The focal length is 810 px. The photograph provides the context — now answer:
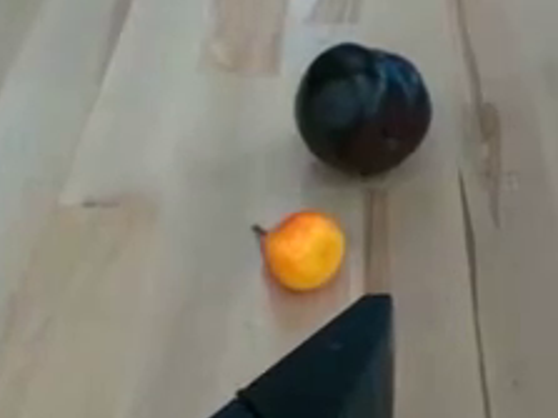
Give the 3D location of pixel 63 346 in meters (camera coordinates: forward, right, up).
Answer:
(0.324, -0.078, -0.051)

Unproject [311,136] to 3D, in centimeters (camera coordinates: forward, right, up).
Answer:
(35.7, 1.5, 3.2)

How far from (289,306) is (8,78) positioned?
0.678ft

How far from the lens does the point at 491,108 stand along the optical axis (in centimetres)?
40.7

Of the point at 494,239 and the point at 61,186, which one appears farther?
the point at 61,186

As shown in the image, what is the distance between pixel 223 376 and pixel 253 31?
223 millimetres

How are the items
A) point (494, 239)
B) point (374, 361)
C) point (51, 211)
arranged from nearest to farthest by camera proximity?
1. point (374, 361)
2. point (494, 239)
3. point (51, 211)

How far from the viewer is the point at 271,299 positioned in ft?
1.090

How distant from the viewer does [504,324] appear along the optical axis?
0.316 meters

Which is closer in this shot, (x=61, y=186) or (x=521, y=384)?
(x=521, y=384)

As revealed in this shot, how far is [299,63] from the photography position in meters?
0.441

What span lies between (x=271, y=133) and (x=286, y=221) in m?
0.085

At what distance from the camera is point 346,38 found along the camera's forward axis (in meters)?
0.455

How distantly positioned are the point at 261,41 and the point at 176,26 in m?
0.050

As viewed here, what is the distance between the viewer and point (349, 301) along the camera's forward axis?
329mm

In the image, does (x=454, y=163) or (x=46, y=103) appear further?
(x=46, y=103)

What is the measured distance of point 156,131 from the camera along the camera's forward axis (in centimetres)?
40.7

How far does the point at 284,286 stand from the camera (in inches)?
13.27

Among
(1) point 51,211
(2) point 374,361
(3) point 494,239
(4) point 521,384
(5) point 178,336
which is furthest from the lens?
(1) point 51,211

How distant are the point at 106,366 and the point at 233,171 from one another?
110 mm

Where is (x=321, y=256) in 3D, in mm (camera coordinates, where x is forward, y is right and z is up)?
(320, 18, -19)

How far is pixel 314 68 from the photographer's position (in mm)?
359

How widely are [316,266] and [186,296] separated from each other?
55mm
